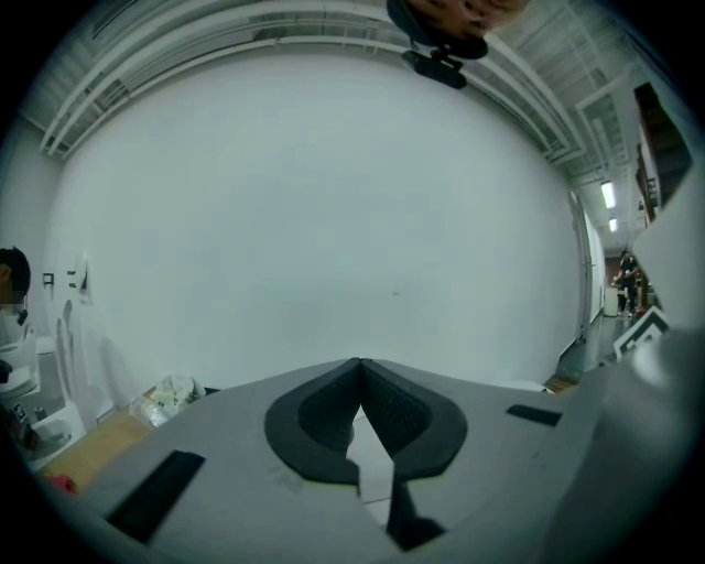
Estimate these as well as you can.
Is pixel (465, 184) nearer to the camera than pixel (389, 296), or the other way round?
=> pixel (389, 296)
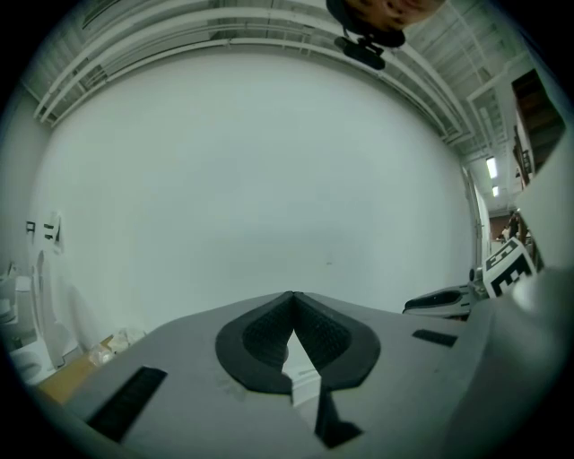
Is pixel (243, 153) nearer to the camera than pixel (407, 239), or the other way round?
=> pixel (243, 153)
